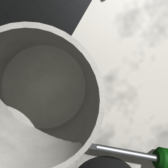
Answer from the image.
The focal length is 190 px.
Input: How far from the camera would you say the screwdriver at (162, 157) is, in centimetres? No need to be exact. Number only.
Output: 17
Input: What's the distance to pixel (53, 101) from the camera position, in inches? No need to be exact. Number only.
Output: 7
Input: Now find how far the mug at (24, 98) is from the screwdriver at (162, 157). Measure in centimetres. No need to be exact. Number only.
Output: 13
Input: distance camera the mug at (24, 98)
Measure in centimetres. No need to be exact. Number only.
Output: 17
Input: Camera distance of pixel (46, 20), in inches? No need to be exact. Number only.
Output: 7
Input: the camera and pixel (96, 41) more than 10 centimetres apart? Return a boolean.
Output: true
